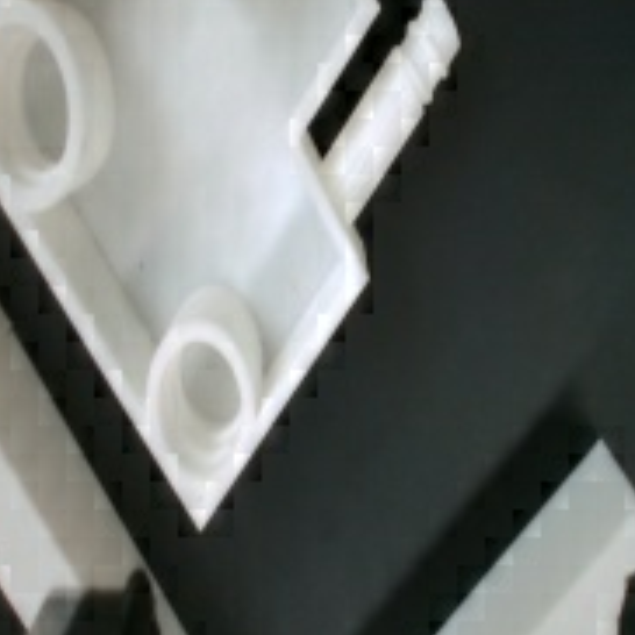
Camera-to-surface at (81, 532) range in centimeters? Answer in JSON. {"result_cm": 19.0}
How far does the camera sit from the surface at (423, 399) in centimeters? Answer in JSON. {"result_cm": 20.0}
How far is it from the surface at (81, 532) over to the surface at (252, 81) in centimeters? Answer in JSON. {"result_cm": 10.2}
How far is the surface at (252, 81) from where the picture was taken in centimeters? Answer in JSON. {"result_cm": 18.1}
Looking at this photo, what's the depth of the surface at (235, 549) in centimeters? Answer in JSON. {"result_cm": 21.0}
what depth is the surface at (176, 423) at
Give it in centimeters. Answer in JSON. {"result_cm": 18.3}
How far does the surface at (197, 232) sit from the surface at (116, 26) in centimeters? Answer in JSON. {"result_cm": 4.3}
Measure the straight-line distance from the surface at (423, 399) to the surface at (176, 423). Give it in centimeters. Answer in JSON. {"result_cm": 8.7}
